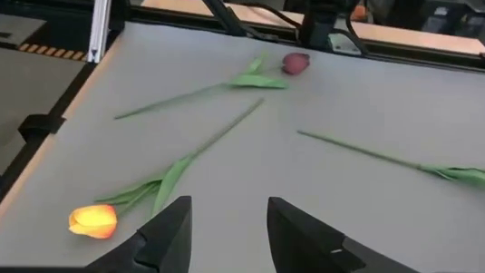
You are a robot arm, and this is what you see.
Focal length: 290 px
[request] If I poke the left side of the long stem @ (402, 161), as seen in the image, does it move closer to the red-purple tulip @ (296, 63)?
1) yes
2) no
[reply] 2)
[request] In a horizontally flipped copy of this image, which side of the red-purple tulip @ (296, 63) would the long stem @ (402, 161) be on, right or left?
1) left
2) right
[reply] 1)
